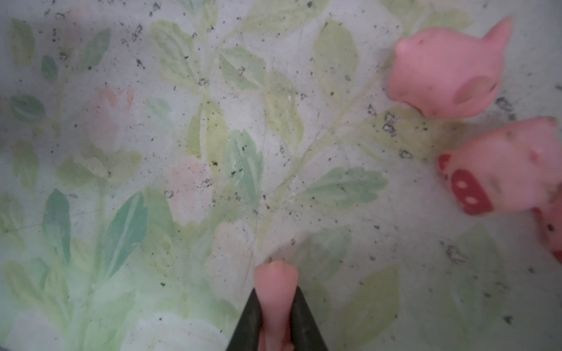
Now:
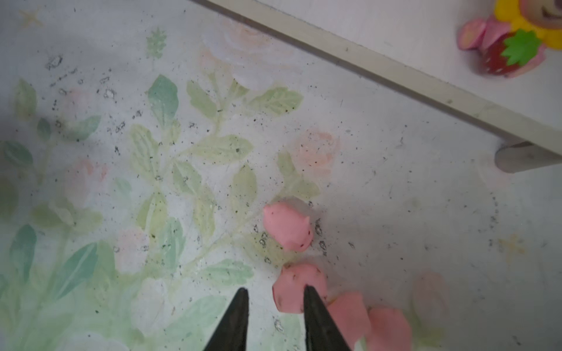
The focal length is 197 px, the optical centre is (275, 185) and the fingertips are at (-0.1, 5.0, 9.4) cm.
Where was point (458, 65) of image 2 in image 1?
out of view
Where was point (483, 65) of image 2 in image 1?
out of view
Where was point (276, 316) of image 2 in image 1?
[446, 241]
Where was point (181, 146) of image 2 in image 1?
[224, 29]
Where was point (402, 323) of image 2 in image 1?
out of view
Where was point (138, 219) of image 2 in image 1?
[189, 146]
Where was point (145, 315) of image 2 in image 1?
[229, 277]
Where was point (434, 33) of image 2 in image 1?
out of view
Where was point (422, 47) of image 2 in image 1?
out of view
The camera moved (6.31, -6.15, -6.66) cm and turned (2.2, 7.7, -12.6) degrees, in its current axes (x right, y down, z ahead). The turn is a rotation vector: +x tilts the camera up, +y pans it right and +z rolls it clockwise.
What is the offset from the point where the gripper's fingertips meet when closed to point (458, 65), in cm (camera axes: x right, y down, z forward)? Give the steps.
Match in image 1: out of view, so can't triangulate
Depth: about 13.6 cm
Right of the camera: about 12.6 cm
Down from the camera: about -7.8 cm
Offset = (right, down, depth) - fingertips = (12.6, -7.8, 13.6) - (-0.1, 5.0, 9.4) = (12.7, -12.8, 4.2) cm
Between the fingers? no
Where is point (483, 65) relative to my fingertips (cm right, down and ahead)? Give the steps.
Match in image 1: out of view, so can't triangulate
Depth: about 13.3 cm
Right of the camera: about 14.1 cm
Down from the camera: about -7.6 cm
Offset = (right, down, depth) - fingertips = (14.1, -7.6, 13.3) - (-0.1, 5.0, 9.4) = (14.2, -12.6, 3.9) cm
Between the fingers? no
